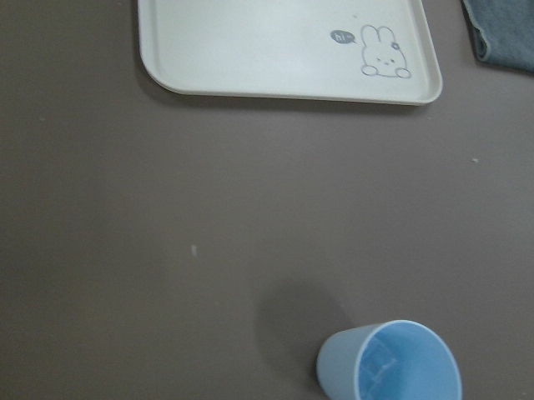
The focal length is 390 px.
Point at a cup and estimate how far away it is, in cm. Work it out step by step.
Location: (395, 360)
Edges: (317, 360), (454, 360)
Apparent size = 454 - 317 = 137 px
Actual size ≈ 9.7 cm
Depth = focal length * actual size / apparent size = 390 * 9.7 / 137 = 27.6 cm
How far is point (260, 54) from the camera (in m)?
0.372
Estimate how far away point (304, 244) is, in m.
0.335
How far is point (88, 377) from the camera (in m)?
0.267
